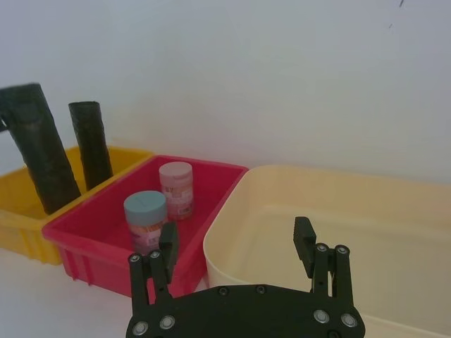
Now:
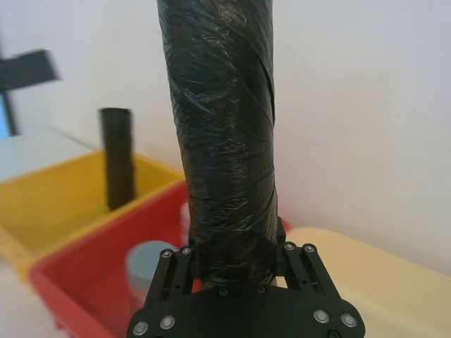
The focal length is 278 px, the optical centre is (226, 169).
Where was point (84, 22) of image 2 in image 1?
[31, 36]
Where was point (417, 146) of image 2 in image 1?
[327, 85]
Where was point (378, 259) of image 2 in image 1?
[319, 176]
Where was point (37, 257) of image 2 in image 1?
[45, 220]
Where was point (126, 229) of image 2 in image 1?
[114, 197]
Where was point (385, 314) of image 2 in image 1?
[333, 217]
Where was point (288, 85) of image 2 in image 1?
[225, 58]
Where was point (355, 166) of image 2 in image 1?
[289, 112]
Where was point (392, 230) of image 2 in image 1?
[326, 156]
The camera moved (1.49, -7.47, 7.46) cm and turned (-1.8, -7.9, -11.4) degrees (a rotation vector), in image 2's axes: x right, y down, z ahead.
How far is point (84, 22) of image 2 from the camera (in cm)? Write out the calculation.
Match in image 1: (31, 36)
Lens distortion: small
Without the rotation = (31, 36) rotated by (1.8, 7.9, 11.4) degrees = (109, 5)
Parallax in x = 109 - 84 = 25 px
Pixels from centre = 109 - 226 = -117 px
Depth = (focal length × move right - pixels from centre × move ahead) / parallax = (278 × 1.49 - (-117) × 7.46) / 25 = (414.22 - (-872.82)) / 25 = 1287.04 / 25 = 51.5 cm
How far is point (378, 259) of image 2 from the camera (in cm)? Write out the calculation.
Match in image 1: (319, 176)
Lens distortion: small
Without the rotation = (319, 176) rotated by (1.8, 7.9, 11.4) degrees = (361, 191)
Parallax in y = 191 - 259 = -68 px
Pixels from centre = 191 - 169 = 22 px
Depth = (focal length × move down - pixels from centre × move ahead) / parallax = (278 × (-7.47) - 22 × 7.46) / (-68) = (-2076.66 - 164.12) / (-68) = -2240.78 / (-68) = 33.0 cm
